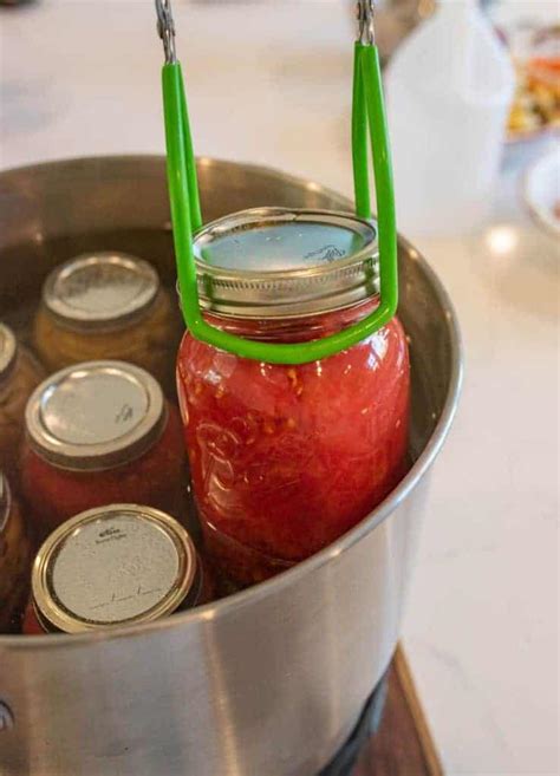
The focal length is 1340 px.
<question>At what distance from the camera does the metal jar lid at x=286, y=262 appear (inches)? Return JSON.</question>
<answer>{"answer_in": 20.9}</answer>
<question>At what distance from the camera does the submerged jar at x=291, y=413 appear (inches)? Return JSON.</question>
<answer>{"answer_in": 21.7}</answer>
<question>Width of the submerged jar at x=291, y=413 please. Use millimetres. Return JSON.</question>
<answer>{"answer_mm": 96}</answer>
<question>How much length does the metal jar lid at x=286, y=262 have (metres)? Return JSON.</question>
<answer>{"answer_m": 0.071}</answer>
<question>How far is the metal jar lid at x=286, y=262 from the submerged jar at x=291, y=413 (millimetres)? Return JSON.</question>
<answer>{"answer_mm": 64}</answer>
